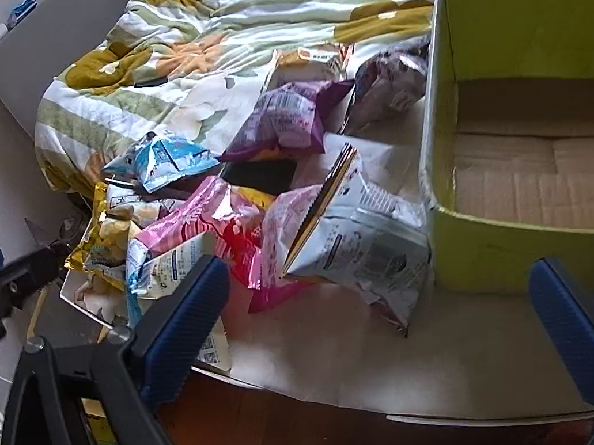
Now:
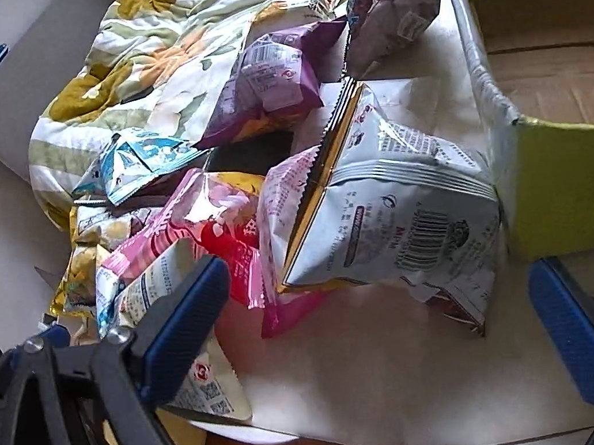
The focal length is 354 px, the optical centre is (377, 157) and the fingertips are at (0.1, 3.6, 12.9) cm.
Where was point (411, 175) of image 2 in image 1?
[374, 222]
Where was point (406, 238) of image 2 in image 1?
[364, 259]
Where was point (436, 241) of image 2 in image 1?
[383, 264]
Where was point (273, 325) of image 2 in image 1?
[263, 303]
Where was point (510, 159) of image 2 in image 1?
[432, 225]
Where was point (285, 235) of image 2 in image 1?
[287, 243]
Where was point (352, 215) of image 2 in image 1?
[334, 239]
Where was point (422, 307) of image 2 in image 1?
[367, 307]
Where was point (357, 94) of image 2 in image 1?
[351, 157]
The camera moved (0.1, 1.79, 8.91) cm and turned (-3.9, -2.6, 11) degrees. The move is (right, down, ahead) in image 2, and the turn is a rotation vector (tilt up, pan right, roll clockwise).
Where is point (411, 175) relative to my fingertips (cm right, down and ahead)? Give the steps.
Match in image 1: (374, 222)
Lens distortion: small
Without the rotation = (374, 222) rotated by (3.9, 2.6, -11) degrees = (400, 195)
Shift in y = 195 - 175 = 20 px
Pixels from centre = 195 - 157 = 38 px
Depth = (focal length × move down - pixels from centre × move ahead) / shift = (354 × 1.79 - 38 × 8.91) / 20 = (633.66 - 338.58) / 20 = 295.08 / 20 = 14.8 cm
Right of the camera = (x - centre x) × depth / focal length = (411 - 377) × 14.8 / 354 = 1.4 cm
Down from the camera = (y - centre y) × depth / focal length = (175 - 157) × 14.8 / 354 = 0.8 cm
Offset = (right, down, depth) - fingertips = (1.4, 0.8, 14.8) - (0.1, 3.6, 12.9) = (1.3, -2.8, 1.9) cm
If I closed now, would that point be between the fingertips? no
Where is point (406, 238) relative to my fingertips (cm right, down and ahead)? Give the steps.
Match in image 1: (364, 259)
Lens distortion: small
Without the rotation = (364, 259) rotated by (3.9, 2.6, -11) degrees = (397, 233)
Shift in x = 397 - 406 = -9 px, too small to triangulate
Depth by eye ≈ 14.5 cm
Right of the camera = (x - centre x) × depth / focal length = (406 - 377) × 14.5 / 354 = 1.2 cm
Down from the camera = (y - centre y) × depth / focal length = (238 - 157) × 14.5 / 354 = 3.3 cm
Offset = (right, down, depth) - fingertips = (1.2, 3.3, 14.5) - (0.1, 3.6, 12.9) = (1.1, -0.3, 1.6) cm
If I closed now, would that point be between the fingertips? no
